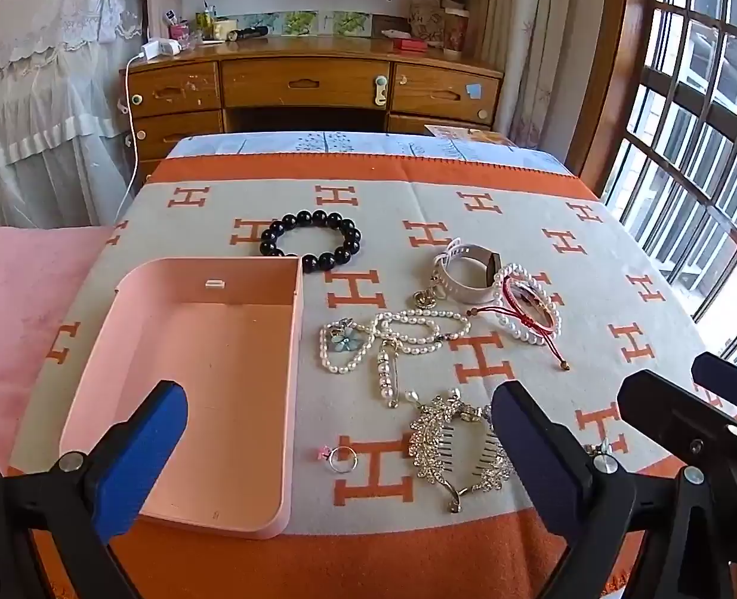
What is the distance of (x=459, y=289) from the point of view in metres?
0.29

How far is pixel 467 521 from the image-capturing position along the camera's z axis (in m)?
0.18

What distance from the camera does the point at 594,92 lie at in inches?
27.94

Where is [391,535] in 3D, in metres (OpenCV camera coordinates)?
(0.016, 0.131, 0.173)

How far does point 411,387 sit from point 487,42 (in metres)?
1.20

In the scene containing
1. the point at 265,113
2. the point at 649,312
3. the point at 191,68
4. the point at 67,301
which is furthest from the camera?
the point at 265,113

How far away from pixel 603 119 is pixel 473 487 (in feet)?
3.13

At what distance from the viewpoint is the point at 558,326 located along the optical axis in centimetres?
28.6

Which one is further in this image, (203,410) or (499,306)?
(499,306)

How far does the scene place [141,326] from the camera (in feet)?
0.79

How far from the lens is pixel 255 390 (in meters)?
0.23

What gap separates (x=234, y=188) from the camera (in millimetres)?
398

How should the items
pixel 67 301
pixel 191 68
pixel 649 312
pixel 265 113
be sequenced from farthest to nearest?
pixel 265 113
pixel 191 68
pixel 67 301
pixel 649 312

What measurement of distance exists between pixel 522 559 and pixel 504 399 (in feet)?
0.47

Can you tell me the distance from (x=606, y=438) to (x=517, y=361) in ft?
0.32

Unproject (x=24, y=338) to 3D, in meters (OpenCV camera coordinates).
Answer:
(-0.486, 0.065, 0.348)

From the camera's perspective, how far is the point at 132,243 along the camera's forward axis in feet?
1.03

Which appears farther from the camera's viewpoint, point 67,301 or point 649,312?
point 67,301

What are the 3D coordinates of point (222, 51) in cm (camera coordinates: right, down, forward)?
(-42.0, -73.5, 84.4)

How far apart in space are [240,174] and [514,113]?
0.93m

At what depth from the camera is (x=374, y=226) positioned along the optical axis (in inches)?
14.40

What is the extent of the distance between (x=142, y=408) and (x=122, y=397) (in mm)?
164
